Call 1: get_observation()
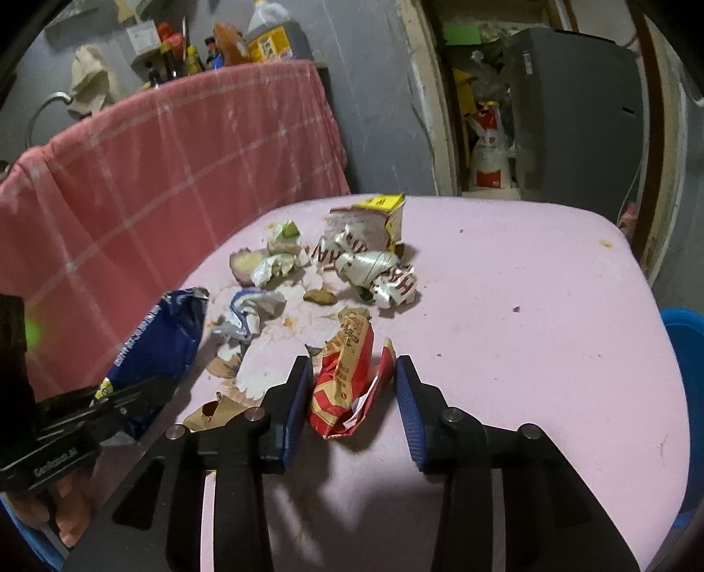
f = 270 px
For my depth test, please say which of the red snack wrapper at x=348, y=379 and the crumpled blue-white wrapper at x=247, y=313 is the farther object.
The crumpled blue-white wrapper.
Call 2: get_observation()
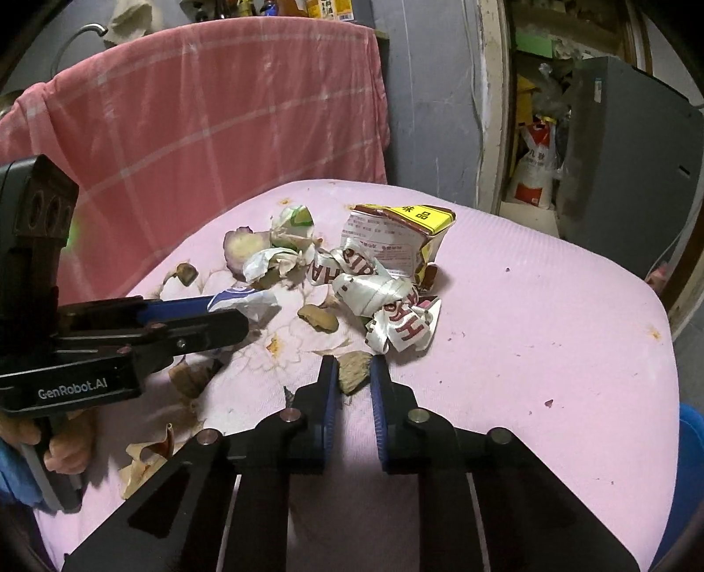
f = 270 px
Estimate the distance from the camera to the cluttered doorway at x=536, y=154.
99.9 cm, roughly.
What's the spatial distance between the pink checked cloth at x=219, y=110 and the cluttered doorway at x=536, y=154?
About 144.0 cm, straight-line.
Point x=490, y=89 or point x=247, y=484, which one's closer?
Point x=247, y=484 sits closer.
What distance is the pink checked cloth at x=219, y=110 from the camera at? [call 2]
Depth: 23.1 cm.
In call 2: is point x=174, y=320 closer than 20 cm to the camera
Yes.
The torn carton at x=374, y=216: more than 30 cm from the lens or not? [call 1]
No.
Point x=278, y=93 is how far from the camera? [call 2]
Its depth is about 27.9 cm.
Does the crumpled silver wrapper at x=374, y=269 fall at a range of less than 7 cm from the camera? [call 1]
No.
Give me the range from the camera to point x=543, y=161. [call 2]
Around 100.3 cm.
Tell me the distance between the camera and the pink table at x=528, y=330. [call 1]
Somewhere near 12.4 cm.
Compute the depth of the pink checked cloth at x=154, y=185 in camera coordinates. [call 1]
Approximately 23.9 cm.
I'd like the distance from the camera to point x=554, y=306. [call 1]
About 12.9 cm.
